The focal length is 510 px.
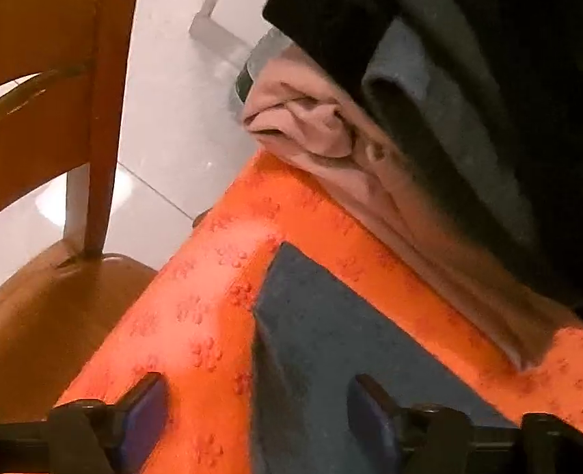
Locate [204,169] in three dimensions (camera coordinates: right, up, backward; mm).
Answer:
(-199, 155, -1166)

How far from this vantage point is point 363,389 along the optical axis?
12.1 centimetres

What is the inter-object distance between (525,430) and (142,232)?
1021mm

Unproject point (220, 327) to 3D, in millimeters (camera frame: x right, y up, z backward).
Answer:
(-26, -33, -182)

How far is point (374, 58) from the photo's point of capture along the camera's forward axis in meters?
0.158

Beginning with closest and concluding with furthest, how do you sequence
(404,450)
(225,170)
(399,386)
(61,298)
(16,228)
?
(404,450)
(399,386)
(61,298)
(16,228)
(225,170)

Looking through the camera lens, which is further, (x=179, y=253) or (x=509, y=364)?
(x=509, y=364)

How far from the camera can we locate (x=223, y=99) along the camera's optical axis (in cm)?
127.9

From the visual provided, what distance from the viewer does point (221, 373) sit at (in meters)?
0.174

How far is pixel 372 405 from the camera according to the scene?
0.359 ft

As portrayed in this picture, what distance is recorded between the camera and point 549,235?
169 mm

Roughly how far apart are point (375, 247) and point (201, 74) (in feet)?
3.843

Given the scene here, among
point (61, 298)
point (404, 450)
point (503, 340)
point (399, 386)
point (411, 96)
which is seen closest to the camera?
point (404, 450)

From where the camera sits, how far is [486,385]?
9.08 inches

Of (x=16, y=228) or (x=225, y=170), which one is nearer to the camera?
(x=16, y=228)

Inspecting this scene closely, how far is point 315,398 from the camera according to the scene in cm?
17.8

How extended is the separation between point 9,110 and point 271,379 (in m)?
0.259

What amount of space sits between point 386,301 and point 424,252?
29mm

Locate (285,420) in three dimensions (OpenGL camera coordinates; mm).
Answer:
(-2, -63, -169)

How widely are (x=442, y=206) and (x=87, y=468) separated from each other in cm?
15.8

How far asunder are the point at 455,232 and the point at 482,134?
5.9 cm

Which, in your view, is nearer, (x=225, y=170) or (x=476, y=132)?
(x=476, y=132)

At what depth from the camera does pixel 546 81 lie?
14.0 cm
